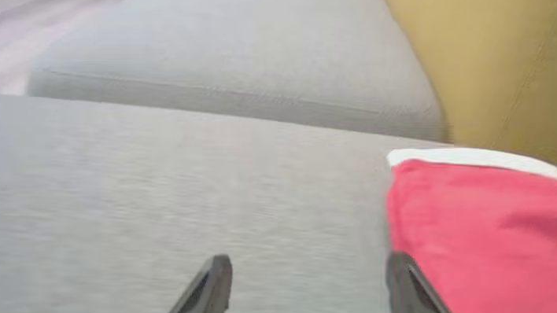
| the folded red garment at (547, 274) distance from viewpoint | 5.8 inches |
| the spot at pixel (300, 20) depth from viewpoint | 26.5 inches |
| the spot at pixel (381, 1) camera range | 38.7 inches |
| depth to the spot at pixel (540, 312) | 5.4 inches |
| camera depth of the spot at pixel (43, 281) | 6.8 inches |
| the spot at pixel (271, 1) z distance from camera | 30.0 inches |
